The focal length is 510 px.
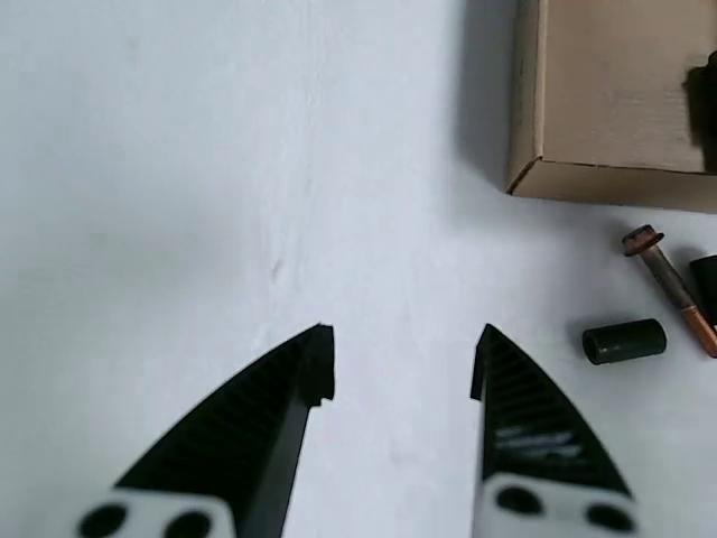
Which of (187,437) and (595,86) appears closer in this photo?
(187,437)

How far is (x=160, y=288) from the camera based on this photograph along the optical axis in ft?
0.855

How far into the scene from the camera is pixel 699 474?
244 millimetres

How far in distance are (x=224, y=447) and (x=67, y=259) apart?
21.6 cm

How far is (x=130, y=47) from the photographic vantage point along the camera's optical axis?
0.911 ft

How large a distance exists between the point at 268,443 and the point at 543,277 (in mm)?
205

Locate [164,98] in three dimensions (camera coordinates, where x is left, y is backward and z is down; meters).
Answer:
(0.100, -0.274, -0.089)

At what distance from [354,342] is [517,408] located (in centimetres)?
16.1

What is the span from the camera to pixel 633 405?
0.250m

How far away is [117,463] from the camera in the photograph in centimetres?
25.0

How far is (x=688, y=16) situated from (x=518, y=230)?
15.7 centimetres

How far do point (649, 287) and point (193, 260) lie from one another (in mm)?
233

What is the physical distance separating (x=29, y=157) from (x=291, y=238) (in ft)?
0.480

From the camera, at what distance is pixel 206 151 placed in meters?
0.270

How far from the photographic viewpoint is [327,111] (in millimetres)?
273

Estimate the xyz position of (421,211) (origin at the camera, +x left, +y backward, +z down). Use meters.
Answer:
(-0.037, -0.265, -0.027)

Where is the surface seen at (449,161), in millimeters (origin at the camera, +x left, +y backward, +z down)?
(-53, -269, -53)

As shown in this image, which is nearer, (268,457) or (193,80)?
(268,457)

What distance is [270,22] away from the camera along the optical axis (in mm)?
279

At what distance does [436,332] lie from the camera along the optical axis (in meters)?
0.256

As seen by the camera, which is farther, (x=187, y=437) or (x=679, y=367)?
(x=679, y=367)
